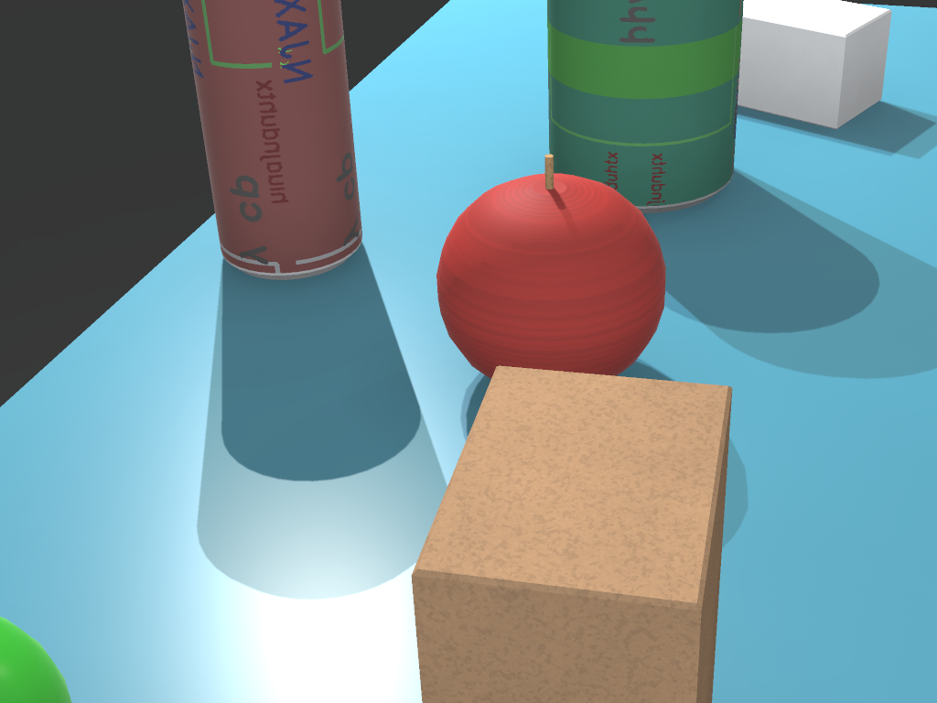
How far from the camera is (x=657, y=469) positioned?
0.245 metres

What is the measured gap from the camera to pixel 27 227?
212.0 cm

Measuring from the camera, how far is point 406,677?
0.332 meters

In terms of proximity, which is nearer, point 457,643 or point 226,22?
point 457,643

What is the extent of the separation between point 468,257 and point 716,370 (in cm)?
9.3

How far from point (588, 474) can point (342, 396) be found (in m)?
0.204

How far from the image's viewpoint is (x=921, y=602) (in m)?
0.347

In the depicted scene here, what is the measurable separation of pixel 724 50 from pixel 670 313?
10.9 centimetres

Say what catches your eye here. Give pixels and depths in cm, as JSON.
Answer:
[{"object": "box", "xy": [813, 59], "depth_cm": 59.3}]

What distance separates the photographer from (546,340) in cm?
39.8

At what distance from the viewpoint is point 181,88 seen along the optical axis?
2.604m

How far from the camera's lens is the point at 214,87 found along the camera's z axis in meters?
0.470

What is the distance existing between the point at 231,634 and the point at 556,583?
0.151 meters

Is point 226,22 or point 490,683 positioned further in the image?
point 226,22

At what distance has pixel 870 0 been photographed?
2.864 metres

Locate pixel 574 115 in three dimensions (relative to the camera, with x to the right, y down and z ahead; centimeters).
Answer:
(4.0, -8.9, 52.9)

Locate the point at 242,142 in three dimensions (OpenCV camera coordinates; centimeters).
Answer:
(-7.7, -7.1, 47.5)

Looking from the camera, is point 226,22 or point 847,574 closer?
point 847,574
